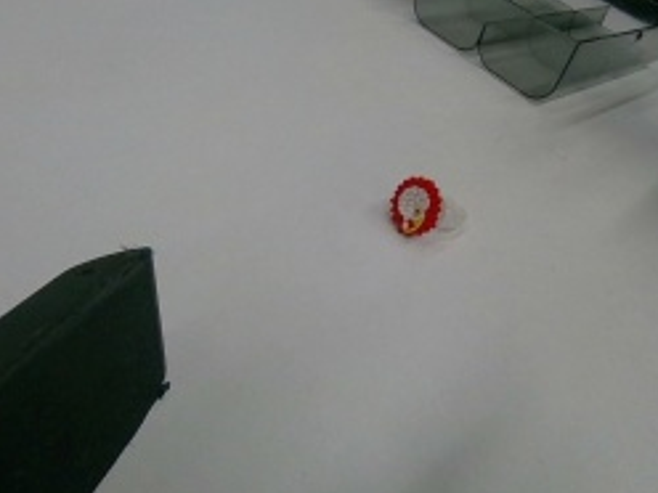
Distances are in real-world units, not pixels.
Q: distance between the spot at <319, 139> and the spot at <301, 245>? approx. 0.071 meters
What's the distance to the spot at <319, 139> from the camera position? approx. 0.267 meters
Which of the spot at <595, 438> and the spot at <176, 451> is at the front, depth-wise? the spot at <176, 451>
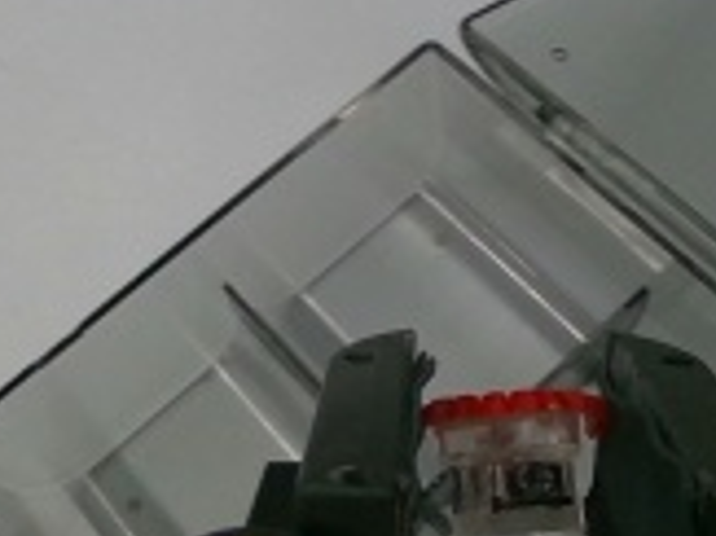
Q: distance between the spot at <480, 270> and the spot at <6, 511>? approx. 0.112 meters
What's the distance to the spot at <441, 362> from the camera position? approx. 0.208 meters
